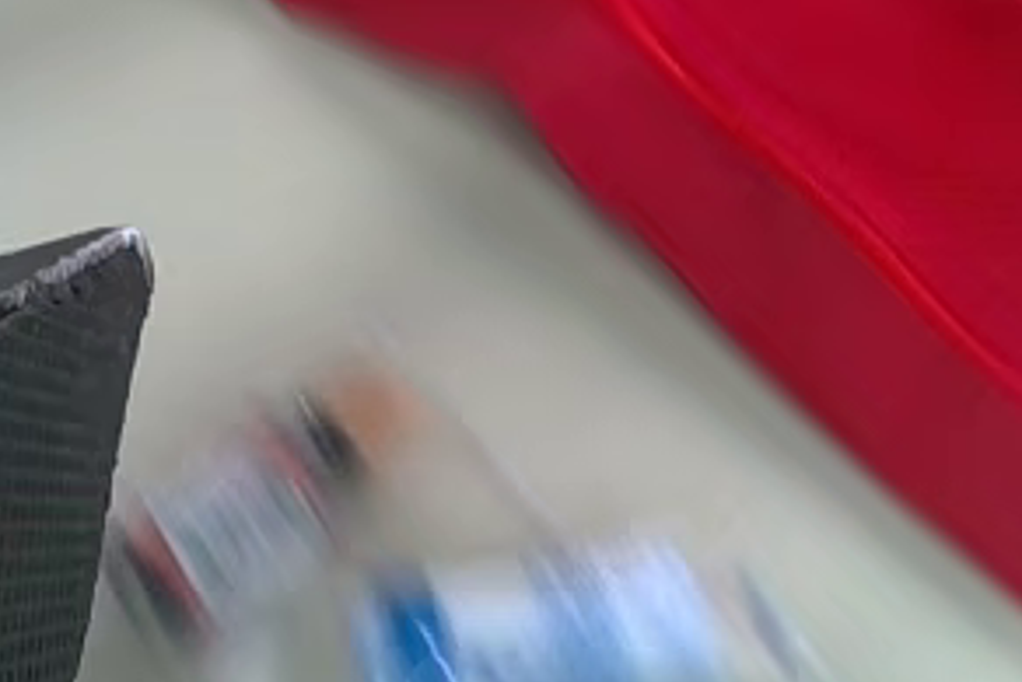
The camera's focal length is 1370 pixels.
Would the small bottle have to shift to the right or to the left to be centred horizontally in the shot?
right

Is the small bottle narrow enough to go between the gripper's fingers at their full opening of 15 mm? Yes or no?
No

